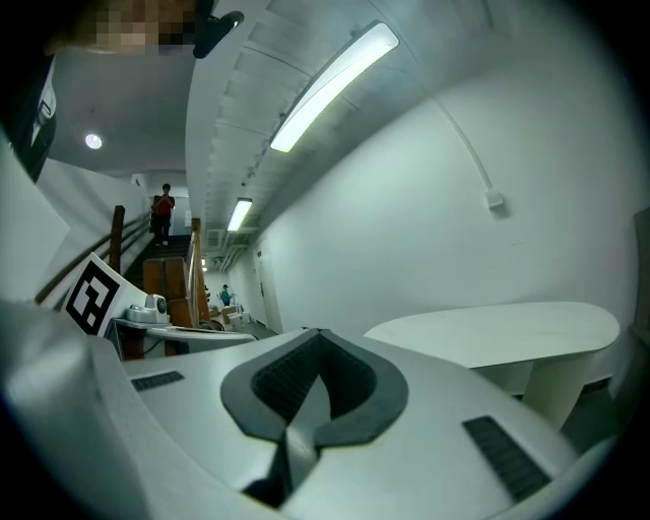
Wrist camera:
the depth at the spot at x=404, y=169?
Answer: 0.94 m
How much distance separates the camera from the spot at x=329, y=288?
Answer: 1.62 m
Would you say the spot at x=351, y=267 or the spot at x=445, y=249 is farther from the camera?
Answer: the spot at x=351, y=267
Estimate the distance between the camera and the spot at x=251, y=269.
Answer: 3.72 m
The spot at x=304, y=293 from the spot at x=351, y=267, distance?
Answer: 0.90 m
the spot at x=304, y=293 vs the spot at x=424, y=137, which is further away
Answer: the spot at x=304, y=293
